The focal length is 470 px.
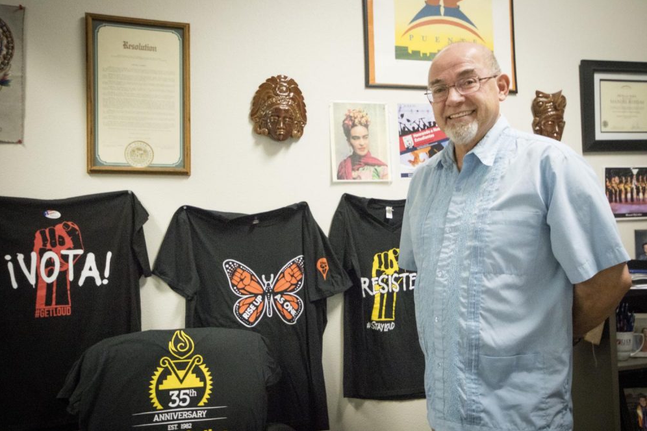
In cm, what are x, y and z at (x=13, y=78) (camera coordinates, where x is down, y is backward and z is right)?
(-55, -188, -124)

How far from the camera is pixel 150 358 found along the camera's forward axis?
1569mm

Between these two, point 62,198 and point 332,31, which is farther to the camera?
point 332,31

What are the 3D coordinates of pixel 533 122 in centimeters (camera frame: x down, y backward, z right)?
(-49, -247, 110)

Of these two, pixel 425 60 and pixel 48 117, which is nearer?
pixel 48 117

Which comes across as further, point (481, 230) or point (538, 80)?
point (538, 80)

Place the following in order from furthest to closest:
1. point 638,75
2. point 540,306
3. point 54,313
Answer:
point 638,75
point 54,313
point 540,306

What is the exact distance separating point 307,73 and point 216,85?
0.43m

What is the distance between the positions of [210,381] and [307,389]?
586 mm

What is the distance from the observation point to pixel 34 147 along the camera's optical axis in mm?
1901

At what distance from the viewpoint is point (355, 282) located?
7.12 feet

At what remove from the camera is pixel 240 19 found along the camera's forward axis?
214 centimetres

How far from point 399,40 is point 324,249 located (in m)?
1.10

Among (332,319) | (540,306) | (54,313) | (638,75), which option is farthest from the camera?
(638,75)

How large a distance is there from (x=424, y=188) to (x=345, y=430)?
1344 millimetres

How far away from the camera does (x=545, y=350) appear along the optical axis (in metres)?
1.08

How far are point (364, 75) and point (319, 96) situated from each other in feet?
0.83

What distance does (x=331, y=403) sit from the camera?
215 centimetres

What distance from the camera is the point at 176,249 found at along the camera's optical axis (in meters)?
1.98

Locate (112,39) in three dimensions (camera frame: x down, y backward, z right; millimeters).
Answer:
(-737, -1968, -887)

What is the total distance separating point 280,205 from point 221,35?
810mm

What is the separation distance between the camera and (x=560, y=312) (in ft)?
3.58

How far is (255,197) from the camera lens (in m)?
2.13
